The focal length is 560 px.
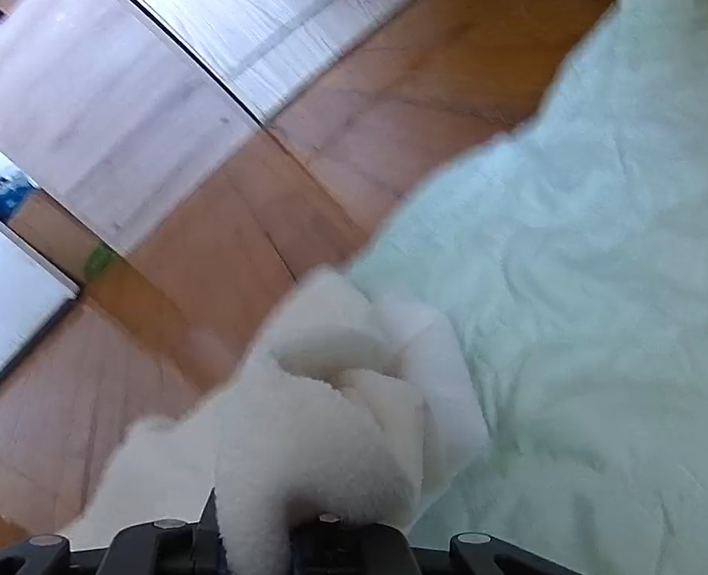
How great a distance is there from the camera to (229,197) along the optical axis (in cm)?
106.5

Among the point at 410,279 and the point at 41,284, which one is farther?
the point at 41,284

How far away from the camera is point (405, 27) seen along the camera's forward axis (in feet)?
3.72

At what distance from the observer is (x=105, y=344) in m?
0.96

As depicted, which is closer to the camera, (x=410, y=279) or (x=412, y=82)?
(x=410, y=279)

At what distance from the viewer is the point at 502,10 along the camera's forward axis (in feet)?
2.85

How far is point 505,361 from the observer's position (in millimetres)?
316

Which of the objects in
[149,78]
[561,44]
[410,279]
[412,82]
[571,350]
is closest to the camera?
[571,350]

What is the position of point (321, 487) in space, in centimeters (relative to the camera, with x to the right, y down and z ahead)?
(-0.6, 3.7, 10.1)

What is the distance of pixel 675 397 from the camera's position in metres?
0.24

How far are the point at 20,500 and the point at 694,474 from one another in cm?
89.5

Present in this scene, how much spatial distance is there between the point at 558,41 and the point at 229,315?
1.874 ft

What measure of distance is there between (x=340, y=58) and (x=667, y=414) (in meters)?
1.21

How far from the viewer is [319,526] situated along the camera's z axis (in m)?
0.10

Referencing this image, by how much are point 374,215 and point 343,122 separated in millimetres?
358

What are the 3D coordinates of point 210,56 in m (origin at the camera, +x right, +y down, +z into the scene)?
(-0.298, -0.530, 1.183)

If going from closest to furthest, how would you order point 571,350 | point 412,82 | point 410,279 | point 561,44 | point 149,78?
point 571,350, point 410,279, point 561,44, point 412,82, point 149,78

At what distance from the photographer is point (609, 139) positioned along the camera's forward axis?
1.216 ft

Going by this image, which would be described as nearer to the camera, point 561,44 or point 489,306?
point 489,306

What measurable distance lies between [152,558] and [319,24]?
4.331 feet

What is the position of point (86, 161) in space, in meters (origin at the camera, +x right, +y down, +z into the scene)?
(-0.594, -0.306, 1.180)

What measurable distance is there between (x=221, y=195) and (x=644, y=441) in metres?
0.99

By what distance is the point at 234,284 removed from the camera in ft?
2.51
